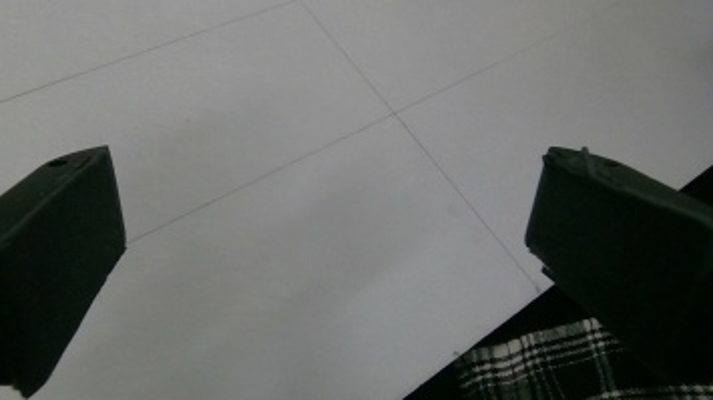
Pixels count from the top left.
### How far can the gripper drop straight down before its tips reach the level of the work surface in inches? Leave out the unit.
3.2

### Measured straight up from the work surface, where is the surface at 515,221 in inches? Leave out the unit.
0.0

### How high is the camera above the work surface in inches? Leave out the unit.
6.9

